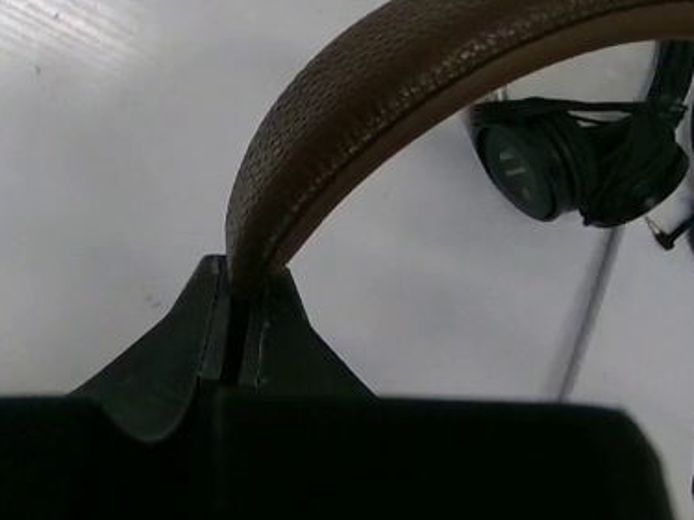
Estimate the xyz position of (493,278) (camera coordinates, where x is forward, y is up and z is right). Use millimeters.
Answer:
(462, -11, 89)

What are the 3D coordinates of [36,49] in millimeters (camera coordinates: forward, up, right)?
(330, 101, -150)

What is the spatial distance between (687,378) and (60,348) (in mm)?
427

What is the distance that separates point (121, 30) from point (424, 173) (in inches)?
7.38

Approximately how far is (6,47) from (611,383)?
43.3cm

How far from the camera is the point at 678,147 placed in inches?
16.28

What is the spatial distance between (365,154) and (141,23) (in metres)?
0.278

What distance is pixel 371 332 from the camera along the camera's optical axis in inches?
17.29

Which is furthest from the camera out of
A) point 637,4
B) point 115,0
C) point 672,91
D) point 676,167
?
point 672,91

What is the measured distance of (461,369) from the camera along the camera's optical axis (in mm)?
470

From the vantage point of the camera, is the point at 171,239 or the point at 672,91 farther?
the point at 672,91

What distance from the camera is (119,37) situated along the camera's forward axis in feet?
1.126

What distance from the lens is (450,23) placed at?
0.106 meters

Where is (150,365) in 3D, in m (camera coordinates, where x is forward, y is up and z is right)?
(0.089, -0.013, -0.024)

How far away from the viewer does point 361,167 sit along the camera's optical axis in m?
0.109

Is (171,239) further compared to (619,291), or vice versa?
(619,291)

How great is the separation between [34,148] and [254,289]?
0.269 metres

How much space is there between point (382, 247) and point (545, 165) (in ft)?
0.333

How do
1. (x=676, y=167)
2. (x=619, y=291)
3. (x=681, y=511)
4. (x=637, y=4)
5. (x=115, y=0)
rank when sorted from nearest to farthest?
(x=637, y=4) < (x=115, y=0) < (x=676, y=167) < (x=619, y=291) < (x=681, y=511)

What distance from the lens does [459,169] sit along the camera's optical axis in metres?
0.434

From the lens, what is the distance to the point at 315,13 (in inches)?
14.85

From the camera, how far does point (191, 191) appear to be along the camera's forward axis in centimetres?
37.7

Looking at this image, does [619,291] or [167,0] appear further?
[619,291]
